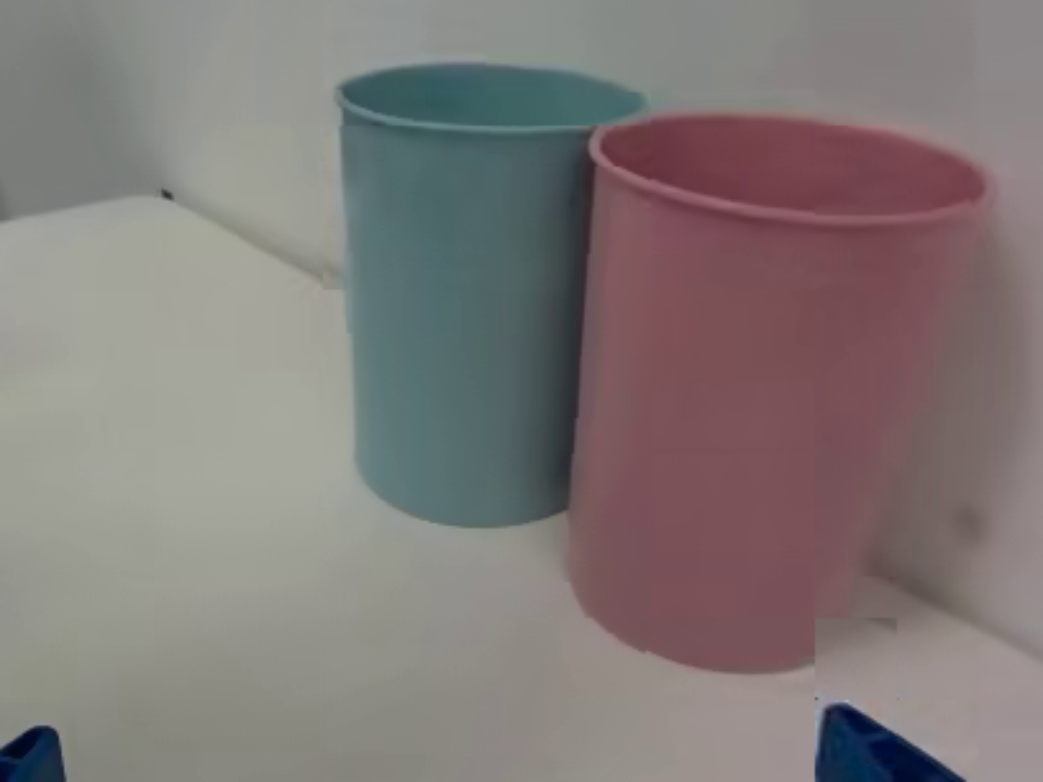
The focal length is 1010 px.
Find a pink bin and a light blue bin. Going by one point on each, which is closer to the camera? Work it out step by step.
Pink bin: at (754, 347), depth ~ 38.8 cm
Light blue bin: at (465, 224), depth ~ 47.7 cm
Compare the depths: 38.8 < 47.7
Closer to the camera: pink bin
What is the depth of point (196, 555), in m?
0.543
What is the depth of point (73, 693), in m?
0.454
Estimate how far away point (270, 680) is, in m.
0.463
